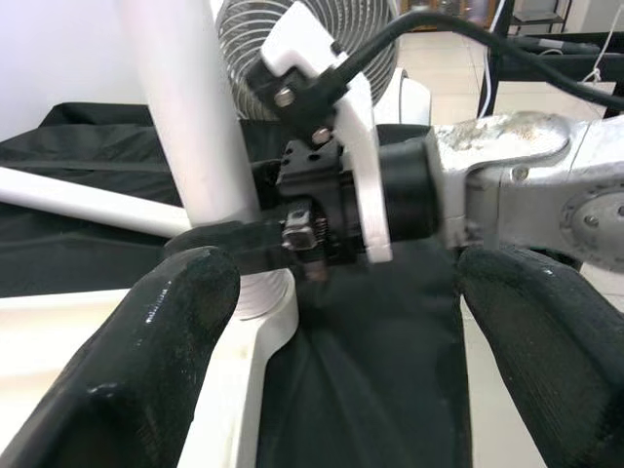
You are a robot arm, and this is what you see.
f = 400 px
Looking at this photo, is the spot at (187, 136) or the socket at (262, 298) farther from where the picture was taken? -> The socket at (262, 298), I'd say.
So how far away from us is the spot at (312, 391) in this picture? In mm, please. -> Somewhere near 212 millimetres.
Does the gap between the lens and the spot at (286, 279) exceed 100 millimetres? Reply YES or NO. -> YES
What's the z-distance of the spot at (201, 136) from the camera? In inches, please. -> Somewhere near 6.7 inches.
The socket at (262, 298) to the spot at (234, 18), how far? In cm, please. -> Approximately 34.1 centimetres.
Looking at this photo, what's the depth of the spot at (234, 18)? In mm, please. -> Its depth is about 423 millimetres.
